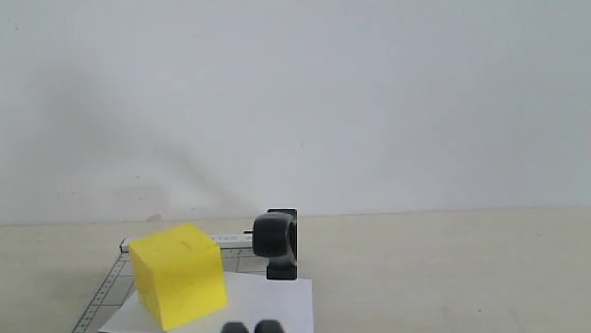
Question: What's the actual width across the yellow cube? Round it.
Answer: 8 cm

